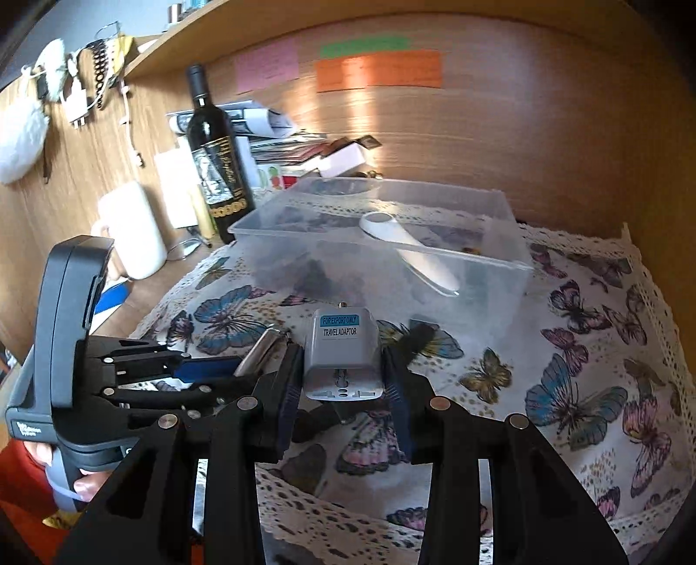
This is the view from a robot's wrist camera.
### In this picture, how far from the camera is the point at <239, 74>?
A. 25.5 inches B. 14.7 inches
B

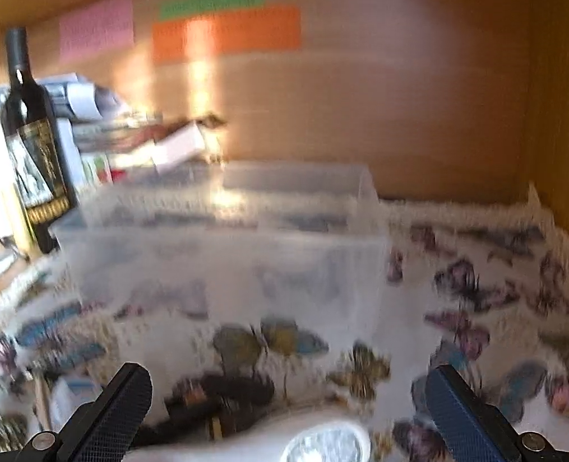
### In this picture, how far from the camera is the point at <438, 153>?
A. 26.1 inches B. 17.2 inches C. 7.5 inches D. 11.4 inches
B

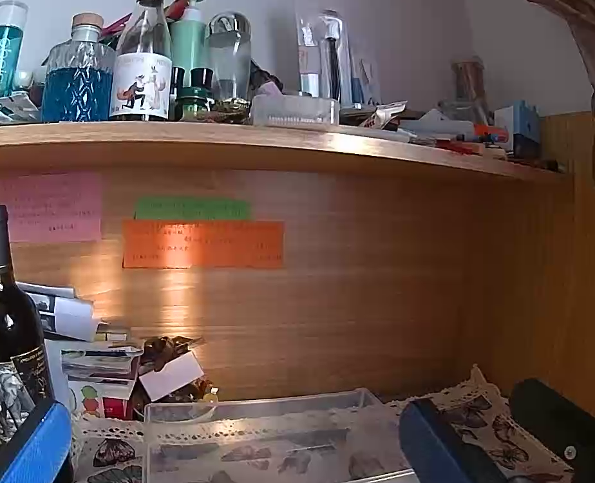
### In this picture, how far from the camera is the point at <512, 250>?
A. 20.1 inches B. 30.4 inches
A

